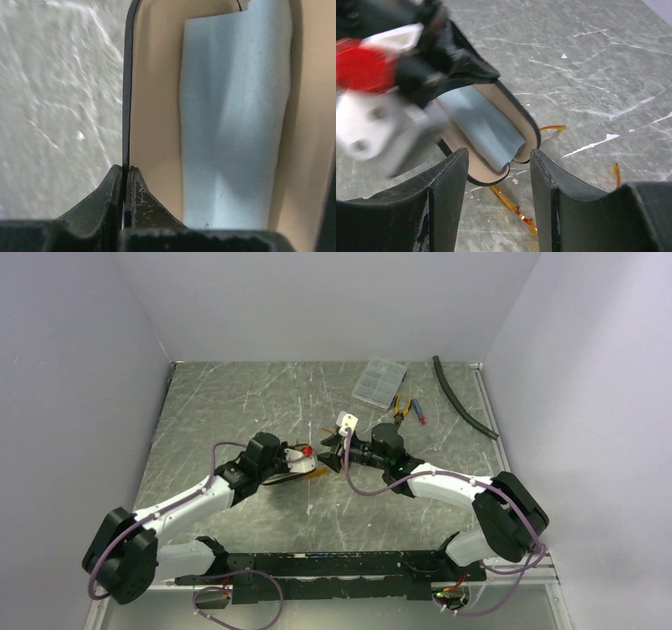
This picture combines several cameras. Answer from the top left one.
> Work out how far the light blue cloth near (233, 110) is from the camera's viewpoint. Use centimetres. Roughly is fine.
14 cm.
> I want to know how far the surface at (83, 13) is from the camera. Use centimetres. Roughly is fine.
30 cm.
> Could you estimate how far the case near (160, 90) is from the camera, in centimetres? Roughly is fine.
14 cm.
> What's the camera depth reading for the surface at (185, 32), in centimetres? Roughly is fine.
14 cm.
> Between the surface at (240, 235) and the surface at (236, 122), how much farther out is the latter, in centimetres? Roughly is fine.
10 cm.
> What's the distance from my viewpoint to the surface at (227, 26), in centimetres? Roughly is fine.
13 cm.
